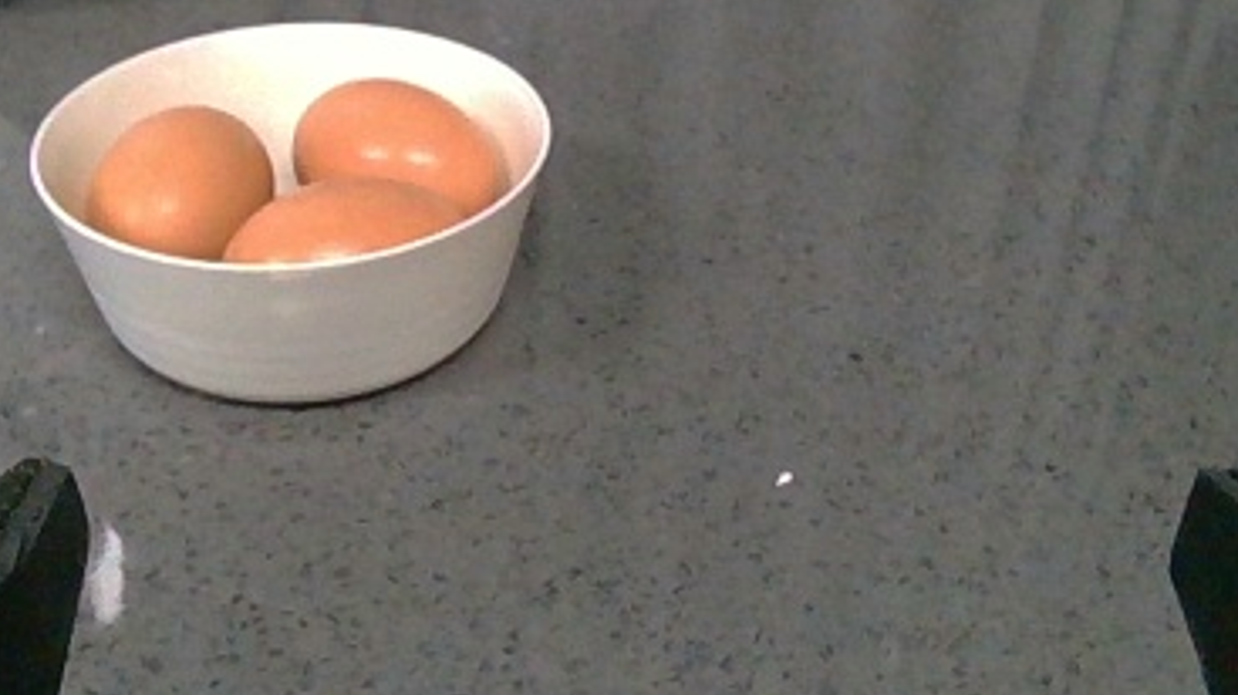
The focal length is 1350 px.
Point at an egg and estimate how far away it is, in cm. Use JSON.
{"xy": [372, 126], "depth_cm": 32.7}
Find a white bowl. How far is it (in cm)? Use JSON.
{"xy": [274, 335], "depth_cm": 27.6}
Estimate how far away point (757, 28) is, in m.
0.48
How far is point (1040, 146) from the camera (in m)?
0.41
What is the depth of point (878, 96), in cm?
43.8
